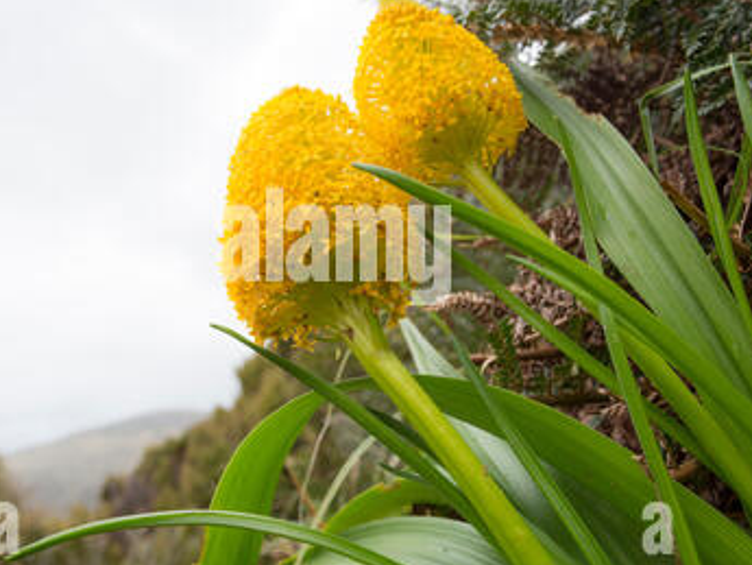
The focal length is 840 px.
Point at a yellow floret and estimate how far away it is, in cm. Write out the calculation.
Position in the image: (304, 177)
Edge pixels: (297, 343), (306, 90)
Apparent size = √((306 − 297)² + (343 − 90)²) = 253 px
Actual size ≈ 11.6 cm
Depth = focal length × actual size / apparent size = 840 × 11.6 / 253 = 38.5 cm
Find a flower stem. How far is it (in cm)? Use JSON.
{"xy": [447, 446], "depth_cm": 35.7}
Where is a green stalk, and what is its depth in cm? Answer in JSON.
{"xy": [633, 385], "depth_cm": 36.5}
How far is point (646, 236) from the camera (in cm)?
46.5
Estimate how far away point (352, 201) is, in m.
0.371
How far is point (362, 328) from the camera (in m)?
0.387
